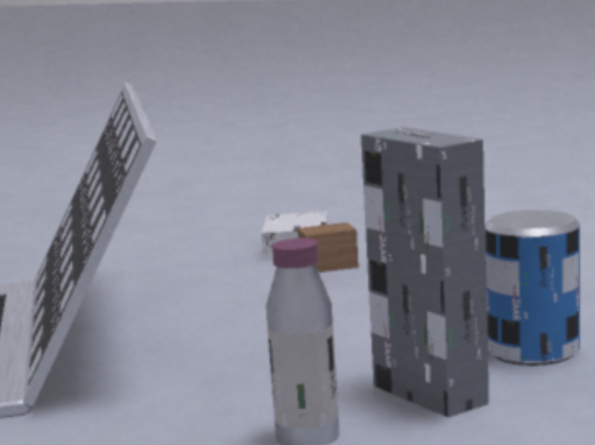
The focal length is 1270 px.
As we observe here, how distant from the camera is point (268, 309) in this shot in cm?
84.4

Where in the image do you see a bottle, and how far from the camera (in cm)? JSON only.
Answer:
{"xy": [301, 348], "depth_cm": 83.7}

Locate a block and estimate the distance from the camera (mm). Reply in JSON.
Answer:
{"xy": [334, 245], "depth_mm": 1292}

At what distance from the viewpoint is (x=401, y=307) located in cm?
91.3

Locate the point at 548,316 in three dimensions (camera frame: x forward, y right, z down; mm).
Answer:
(969, 193, 72)

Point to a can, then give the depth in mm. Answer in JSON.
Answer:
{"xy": [533, 286], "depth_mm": 964}

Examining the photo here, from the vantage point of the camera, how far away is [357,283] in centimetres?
124.8

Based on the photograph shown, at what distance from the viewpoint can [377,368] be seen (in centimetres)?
95.3

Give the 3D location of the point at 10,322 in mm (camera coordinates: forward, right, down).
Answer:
(1151, -257, 90)

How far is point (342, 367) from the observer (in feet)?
3.315

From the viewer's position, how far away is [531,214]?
3.301ft

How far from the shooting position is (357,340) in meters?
1.073

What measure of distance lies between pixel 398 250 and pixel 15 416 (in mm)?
313

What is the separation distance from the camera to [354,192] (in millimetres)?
1673
